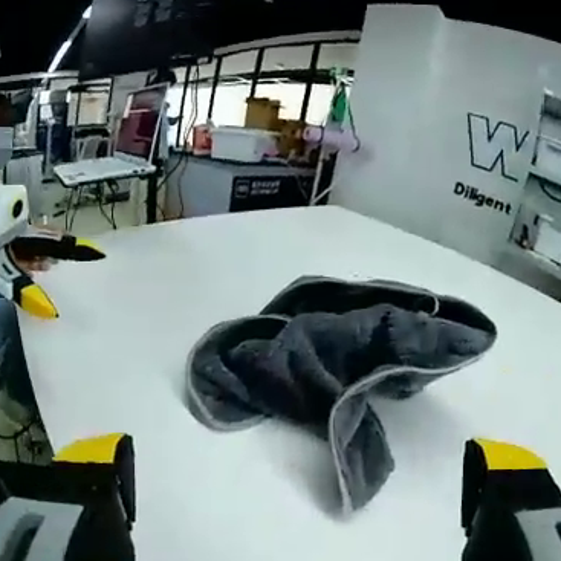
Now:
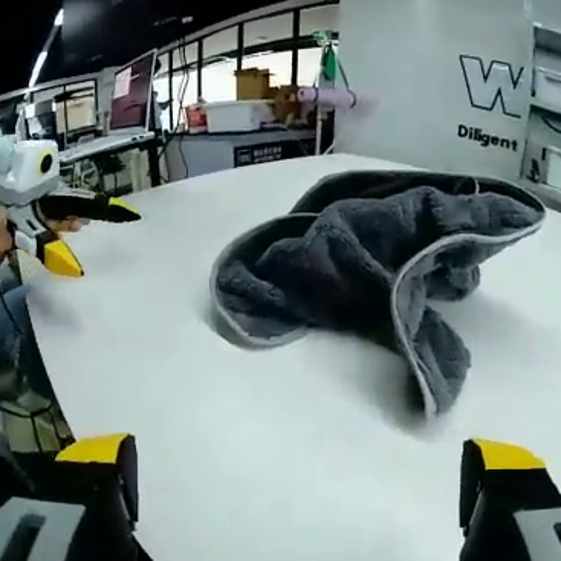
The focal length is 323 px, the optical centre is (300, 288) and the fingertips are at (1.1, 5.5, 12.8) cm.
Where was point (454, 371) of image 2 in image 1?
[377, 475]
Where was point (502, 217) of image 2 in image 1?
[449, 345]
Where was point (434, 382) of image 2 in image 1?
[354, 486]
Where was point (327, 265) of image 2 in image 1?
[285, 372]
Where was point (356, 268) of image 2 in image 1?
[309, 378]
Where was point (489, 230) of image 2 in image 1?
[434, 358]
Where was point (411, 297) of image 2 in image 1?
[352, 411]
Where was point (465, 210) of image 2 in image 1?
[417, 333]
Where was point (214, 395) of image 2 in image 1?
[180, 466]
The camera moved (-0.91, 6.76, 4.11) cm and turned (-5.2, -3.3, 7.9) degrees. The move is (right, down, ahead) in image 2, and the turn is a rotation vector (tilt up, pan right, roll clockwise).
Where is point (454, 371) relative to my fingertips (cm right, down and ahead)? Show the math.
Match in image 1: (377, 475)
Lens distortion: too large to triangulate
Depth by eye ≈ 19.7 cm
Right of the camera ≈ 10.5 cm
Down from the camera ≈ 5.7 cm
From the fingertips = (right, down, depth) − fingertips = (10.5, 5.7, 19.7) − (1.1, 5.5, 12.8) = (9.4, 0.2, 6.9) cm
If I closed now, would that point be between the fingertips? no
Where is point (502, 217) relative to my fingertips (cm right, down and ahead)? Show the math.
Match in image 1: (449, 345)
Lens distortion: too large to triangulate
Depth by eye ≈ 22.9 cm
Right of the camera ≈ 17.0 cm
Down from the camera ≈ -6.0 cm
From the fingertips = (right, down, depth) − fingertips = (17.0, -6.0, 22.9) − (1.1, 5.5, 12.8) = (15.9, -11.5, 10.1) cm
If I closed now, would that point be between the fingertips? no
